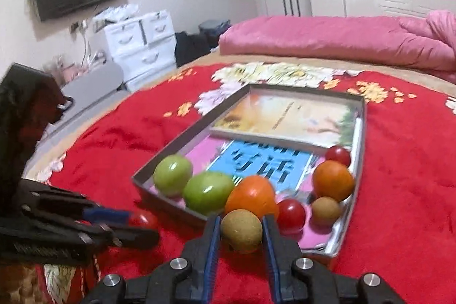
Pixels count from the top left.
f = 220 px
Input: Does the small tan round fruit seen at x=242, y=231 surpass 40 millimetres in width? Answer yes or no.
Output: no
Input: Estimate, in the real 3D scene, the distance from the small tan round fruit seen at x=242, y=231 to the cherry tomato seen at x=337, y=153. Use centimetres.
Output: 16.6 centimetres
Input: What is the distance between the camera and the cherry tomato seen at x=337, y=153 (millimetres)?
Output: 230 millimetres
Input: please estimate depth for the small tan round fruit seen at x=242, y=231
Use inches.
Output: 4.3 inches
